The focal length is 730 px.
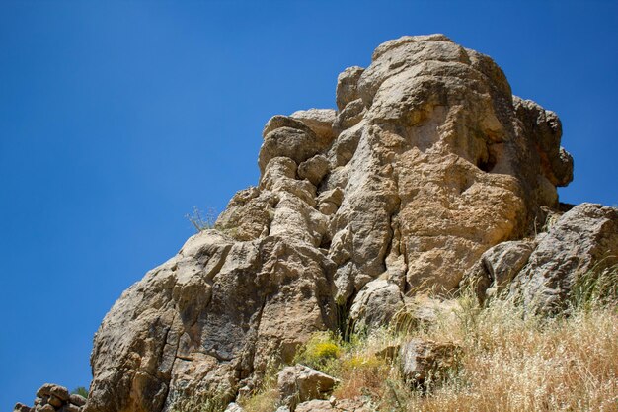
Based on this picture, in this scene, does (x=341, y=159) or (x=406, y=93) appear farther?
(x=341, y=159)

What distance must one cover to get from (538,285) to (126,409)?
562 centimetres

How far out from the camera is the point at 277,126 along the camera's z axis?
637 inches

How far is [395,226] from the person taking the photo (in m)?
11.5

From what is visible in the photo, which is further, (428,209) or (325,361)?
(428,209)

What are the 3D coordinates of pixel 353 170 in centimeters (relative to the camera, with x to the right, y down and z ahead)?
(82, -65, 1324)

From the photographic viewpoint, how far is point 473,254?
423 inches

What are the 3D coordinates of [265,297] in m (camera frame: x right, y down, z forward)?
(-0.61, 1.28, 10.09)

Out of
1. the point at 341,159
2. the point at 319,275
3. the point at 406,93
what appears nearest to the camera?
the point at 319,275

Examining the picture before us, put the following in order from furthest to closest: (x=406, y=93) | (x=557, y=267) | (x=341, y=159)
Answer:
(x=341, y=159) > (x=406, y=93) > (x=557, y=267)

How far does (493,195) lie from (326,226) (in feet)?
10.5

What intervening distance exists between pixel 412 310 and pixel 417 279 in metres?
0.86

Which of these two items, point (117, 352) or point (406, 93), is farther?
point (406, 93)

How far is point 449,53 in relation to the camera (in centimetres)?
1323

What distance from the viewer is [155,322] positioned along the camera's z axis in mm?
10281

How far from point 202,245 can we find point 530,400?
236 inches

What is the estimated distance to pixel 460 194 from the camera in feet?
37.5

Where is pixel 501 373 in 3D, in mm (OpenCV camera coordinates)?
(1845, 1613, 6969)

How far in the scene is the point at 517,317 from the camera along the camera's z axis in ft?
26.5

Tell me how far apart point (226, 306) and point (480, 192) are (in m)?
4.35

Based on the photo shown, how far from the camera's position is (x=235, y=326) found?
32.6 feet

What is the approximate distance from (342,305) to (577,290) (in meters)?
3.86

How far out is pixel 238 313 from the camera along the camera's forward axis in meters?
10.0
